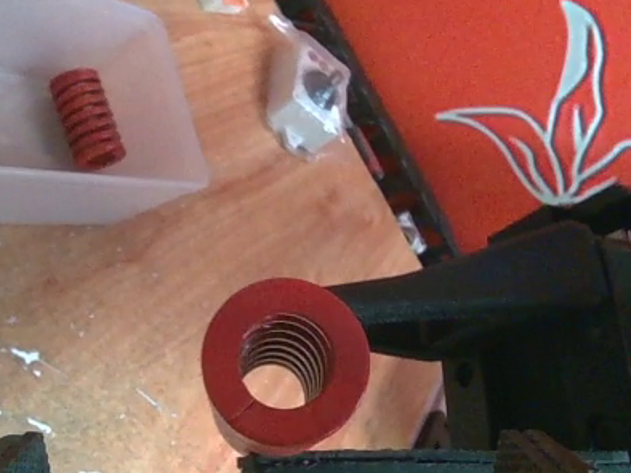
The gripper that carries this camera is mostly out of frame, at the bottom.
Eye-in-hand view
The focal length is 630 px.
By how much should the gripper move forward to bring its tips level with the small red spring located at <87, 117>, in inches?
About 10.6 inches.
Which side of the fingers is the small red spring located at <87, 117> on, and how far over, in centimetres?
10.2 centimetres left.
